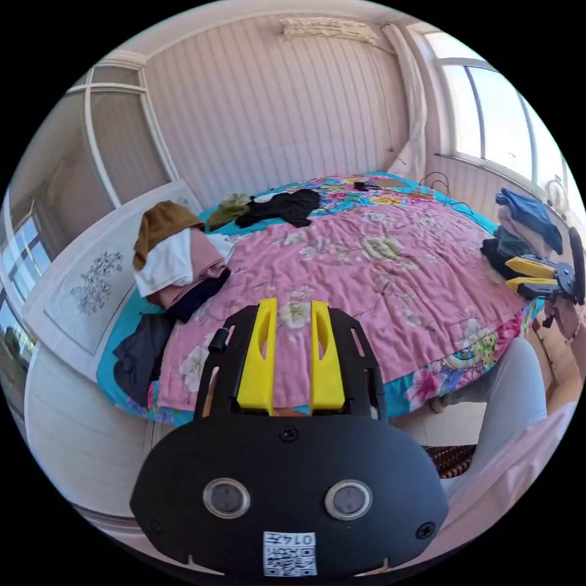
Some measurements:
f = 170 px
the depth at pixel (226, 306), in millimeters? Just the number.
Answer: 507
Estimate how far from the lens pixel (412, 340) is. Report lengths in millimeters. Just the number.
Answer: 318
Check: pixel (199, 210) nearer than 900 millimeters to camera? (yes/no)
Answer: No.
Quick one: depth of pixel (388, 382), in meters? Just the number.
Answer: 0.296
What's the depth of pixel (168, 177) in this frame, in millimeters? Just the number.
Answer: 1261
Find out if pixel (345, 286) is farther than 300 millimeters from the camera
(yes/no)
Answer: Yes.
